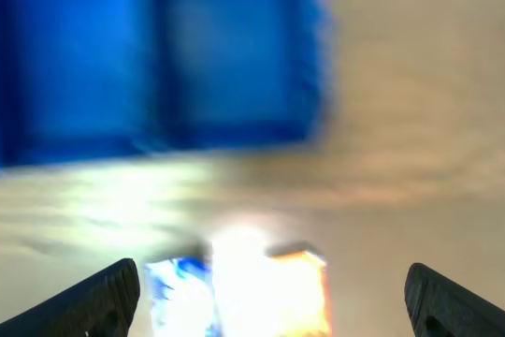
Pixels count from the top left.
Prompt: The orange pack @ 295,290 stays where it is. Does the blue pack @ 180,292 need to be moved left or right to reach it?
Response: Right.

Prompt: In the photo, is the orange pack @ 295,290 further right or further left than the tray @ 160,84?
Response: Right.

Prompt: For moving the tray @ 160,84 to the blue pack @ 180,292, state the direction in the image: up or down.
Response: Down.

